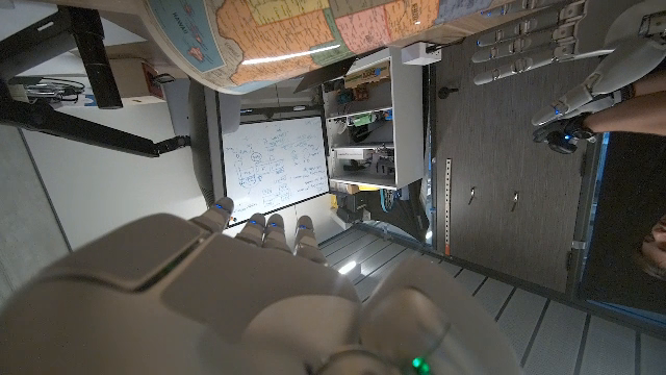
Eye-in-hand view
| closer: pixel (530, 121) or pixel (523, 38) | Pixel (523, 38). |
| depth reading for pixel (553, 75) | 1.4 metres. |
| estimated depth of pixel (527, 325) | 1.6 metres. |
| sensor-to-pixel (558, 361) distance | 1.4 metres. |
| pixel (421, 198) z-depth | 2.3 metres. |
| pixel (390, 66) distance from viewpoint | 1.8 metres. |
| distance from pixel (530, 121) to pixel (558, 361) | 1.4 metres. |
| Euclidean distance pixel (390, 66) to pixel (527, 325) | 2.0 metres. |
